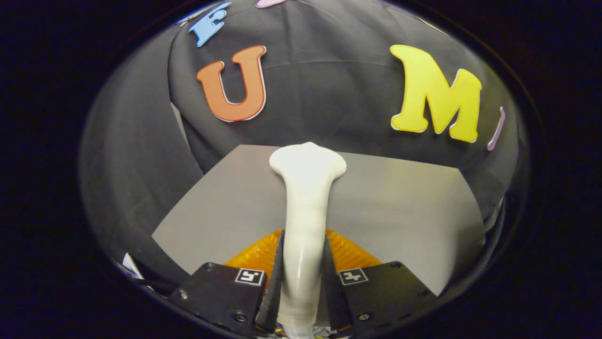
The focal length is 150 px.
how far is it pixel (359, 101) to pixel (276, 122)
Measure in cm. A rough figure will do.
25 centimeters

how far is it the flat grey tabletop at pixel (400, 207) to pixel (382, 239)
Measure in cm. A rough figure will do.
5 centimeters

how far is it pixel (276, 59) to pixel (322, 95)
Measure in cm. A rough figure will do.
18 centimeters

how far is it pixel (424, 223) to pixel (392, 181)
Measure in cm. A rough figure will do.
7 centimeters

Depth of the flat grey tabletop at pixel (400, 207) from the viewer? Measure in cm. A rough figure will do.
13 centimeters

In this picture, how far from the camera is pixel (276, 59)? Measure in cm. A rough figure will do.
29 centimeters

